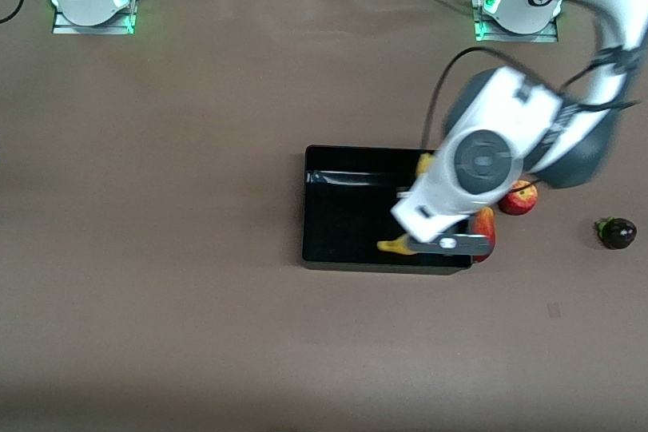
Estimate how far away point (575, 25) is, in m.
1.256
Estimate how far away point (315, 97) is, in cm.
120.4
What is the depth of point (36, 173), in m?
1.141
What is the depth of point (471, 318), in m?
1.040
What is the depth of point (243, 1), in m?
1.273
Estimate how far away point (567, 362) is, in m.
1.011
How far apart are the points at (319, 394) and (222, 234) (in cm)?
37.7
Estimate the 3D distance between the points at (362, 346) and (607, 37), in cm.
67.0
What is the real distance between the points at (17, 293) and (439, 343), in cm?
85.4
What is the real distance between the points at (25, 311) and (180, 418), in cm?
38.3
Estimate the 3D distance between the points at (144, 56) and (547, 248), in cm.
100.4
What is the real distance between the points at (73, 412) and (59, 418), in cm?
2.8
